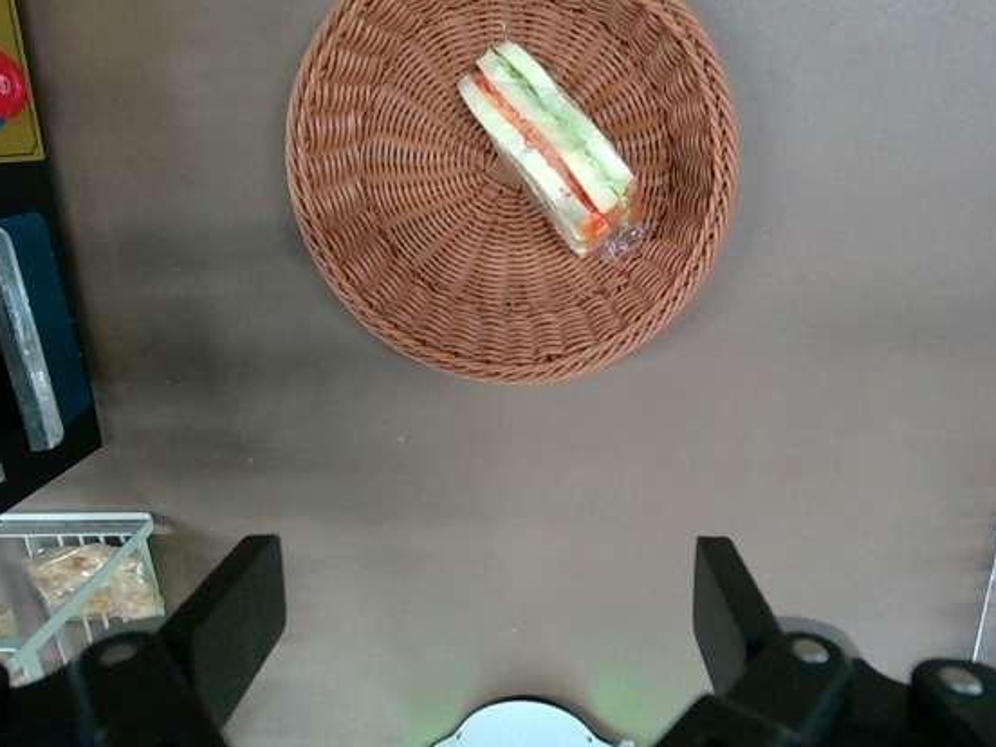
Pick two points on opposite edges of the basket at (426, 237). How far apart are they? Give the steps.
True size ≈ 28.9 cm
Opposite edges: (287, 151), (737, 151)
Size in pixels = 737 − 287 = 450 px
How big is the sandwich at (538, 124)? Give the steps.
True size ≈ 16.0 cm
Opposite edges: (486, 52), (625, 243)
Size in pixels = √((625 − 486)² + (243 − 52)²) = 236 px
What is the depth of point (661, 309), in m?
0.469
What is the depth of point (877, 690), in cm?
10.3
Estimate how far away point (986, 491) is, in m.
0.563
